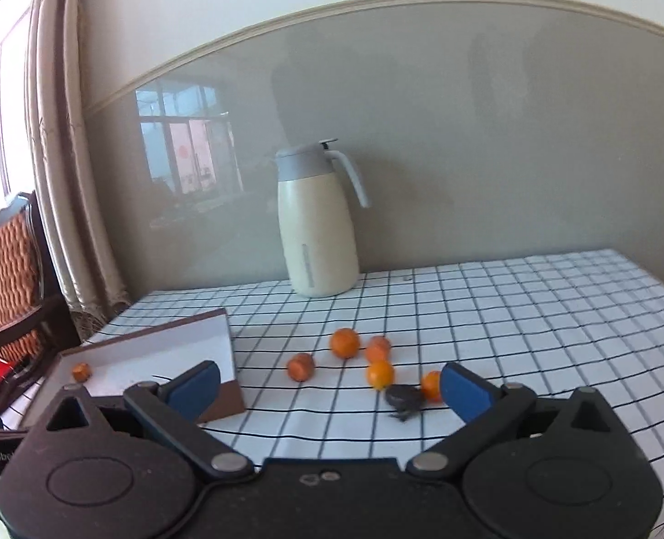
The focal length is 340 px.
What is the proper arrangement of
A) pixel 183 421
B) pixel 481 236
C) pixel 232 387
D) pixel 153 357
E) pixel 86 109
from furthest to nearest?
pixel 86 109, pixel 481 236, pixel 153 357, pixel 232 387, pixel 183 421

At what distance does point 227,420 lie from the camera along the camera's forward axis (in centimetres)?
33.8

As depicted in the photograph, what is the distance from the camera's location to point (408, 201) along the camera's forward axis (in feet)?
2.096

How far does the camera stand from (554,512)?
0.117 feet

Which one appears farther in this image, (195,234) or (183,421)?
(195,234)

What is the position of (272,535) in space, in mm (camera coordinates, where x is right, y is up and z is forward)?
(-9, -39, 38)

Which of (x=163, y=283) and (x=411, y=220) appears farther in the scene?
(x=163, y=283)

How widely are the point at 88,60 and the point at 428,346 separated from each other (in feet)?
3.649

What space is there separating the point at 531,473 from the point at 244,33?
791 mm

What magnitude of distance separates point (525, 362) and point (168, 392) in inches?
14.72

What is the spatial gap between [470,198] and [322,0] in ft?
1.659

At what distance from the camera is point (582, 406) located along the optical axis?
67mm

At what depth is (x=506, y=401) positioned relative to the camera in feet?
0.247

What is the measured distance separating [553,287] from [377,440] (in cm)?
40.2

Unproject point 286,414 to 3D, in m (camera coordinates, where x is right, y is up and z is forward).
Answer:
(-0.049, -0.154, 0.338)

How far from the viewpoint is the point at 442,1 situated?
1.604 ft

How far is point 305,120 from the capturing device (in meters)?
0.625

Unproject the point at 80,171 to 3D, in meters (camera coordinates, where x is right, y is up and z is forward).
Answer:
(-0.630, 0.255, 0.663)

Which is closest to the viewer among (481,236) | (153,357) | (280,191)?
(153,357)

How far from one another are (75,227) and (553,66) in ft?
3.785

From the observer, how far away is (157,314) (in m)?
0.660

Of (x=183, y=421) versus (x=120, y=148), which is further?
(x=120, y=148)

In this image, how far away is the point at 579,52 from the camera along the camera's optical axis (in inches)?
17.86
